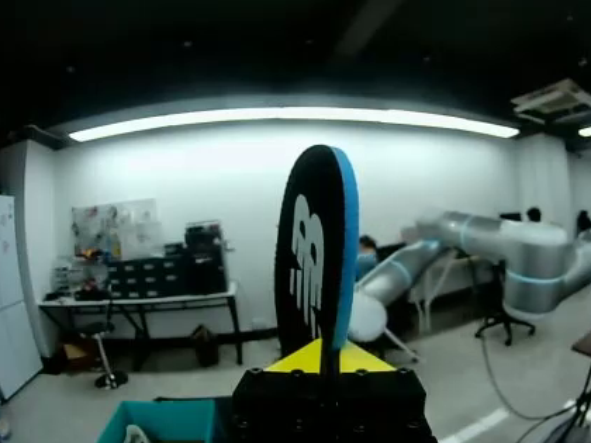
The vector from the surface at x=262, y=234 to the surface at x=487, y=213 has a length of 3.23 meters.
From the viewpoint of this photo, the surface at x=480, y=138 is 3.80 meters away.
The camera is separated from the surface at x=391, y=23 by 2.43 meters.
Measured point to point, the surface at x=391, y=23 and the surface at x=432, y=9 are 0.47 meters apart.
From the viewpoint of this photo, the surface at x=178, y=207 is 3.07 meters away.
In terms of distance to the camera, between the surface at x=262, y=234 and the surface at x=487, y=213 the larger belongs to the surface at x=487, y=213.
